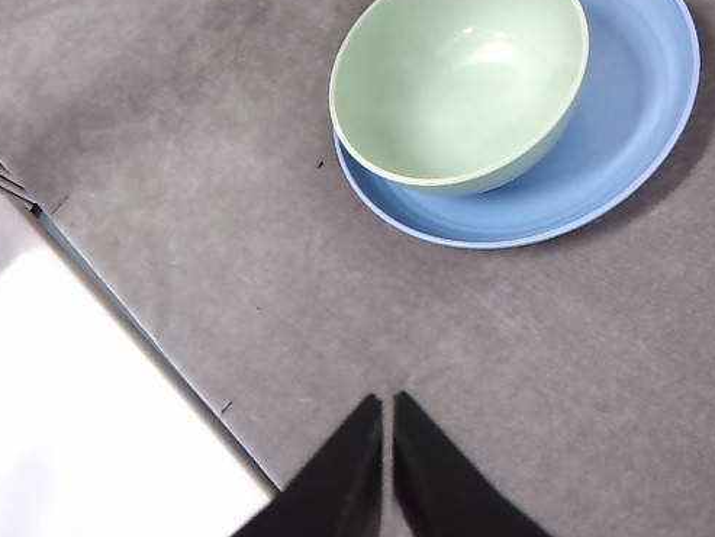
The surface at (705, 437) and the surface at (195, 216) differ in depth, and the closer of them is the surface at (705, 437).
